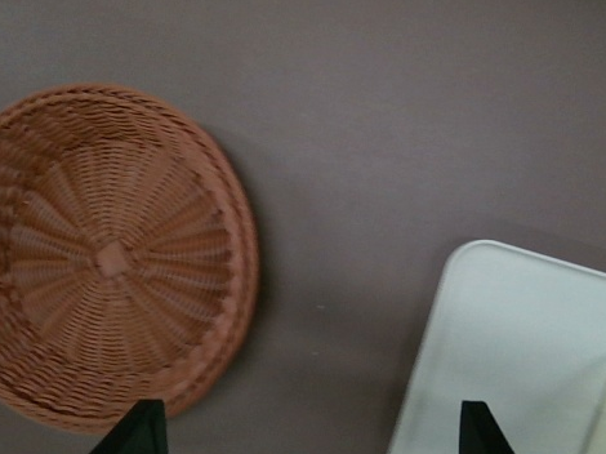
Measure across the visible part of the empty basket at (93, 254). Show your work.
Actual span ≈ 28.8 cm
Edge pixels: (98, 87), (98, 431)
Apparent span = 431 - 87 = 344 px
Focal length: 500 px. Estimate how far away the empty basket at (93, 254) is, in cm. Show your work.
Depth = focal length × actual span / apparent span = 500 × 28.8 / 344 = 41.9 cm
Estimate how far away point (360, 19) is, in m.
0.435
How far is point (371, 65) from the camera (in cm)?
43.6
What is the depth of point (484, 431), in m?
0.125
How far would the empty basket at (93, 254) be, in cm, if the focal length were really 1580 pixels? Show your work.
Depth = focal length × actual span / apparent span = 1580 × 28.8 / 344 = 132.3 cm
